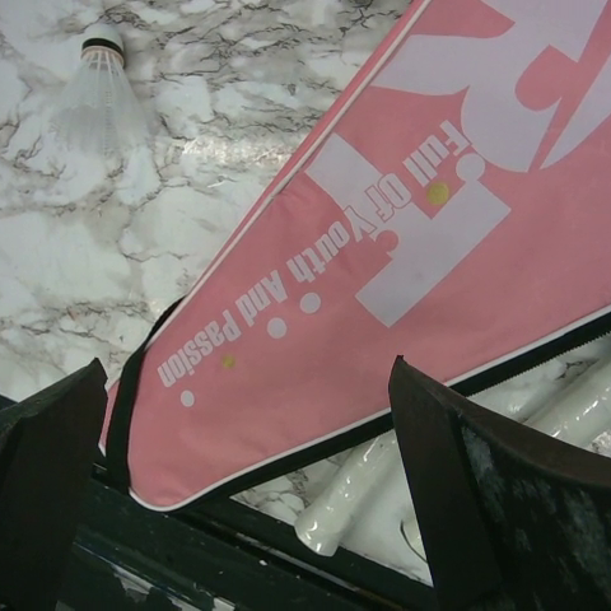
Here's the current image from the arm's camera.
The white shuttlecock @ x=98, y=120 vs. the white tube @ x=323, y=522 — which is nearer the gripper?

the white tube

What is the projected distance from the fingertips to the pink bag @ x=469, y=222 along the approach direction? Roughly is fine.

11 centimeters

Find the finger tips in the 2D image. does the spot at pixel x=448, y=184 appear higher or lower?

higher

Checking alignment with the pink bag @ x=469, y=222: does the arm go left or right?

right

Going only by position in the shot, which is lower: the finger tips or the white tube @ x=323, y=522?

the white tube @ x=323, y=522

